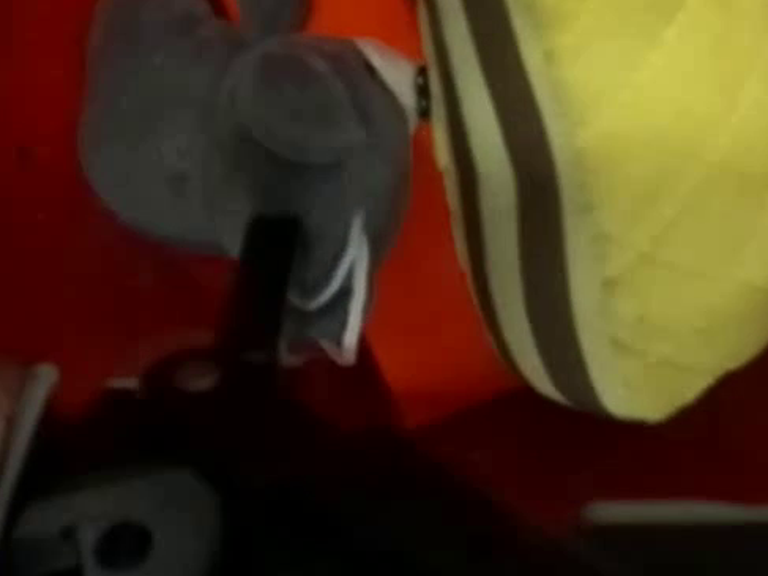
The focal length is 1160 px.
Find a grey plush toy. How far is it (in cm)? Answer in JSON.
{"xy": [251, 120], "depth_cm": 15.5}
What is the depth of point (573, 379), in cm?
16.2
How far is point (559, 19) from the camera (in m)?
0.14
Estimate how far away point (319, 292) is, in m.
0.16
